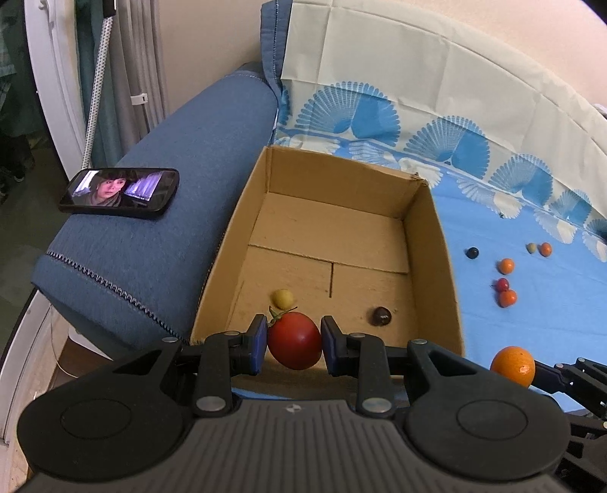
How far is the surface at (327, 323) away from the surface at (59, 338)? My estimate is 41in.
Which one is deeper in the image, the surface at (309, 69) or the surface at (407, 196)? The more distant is the surface at (309, 69).
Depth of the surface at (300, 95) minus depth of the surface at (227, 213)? 9in farther.
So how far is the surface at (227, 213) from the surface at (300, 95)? ~16in
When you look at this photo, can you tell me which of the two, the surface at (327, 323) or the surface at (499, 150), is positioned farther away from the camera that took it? The surface at (499, 150), I'd say.
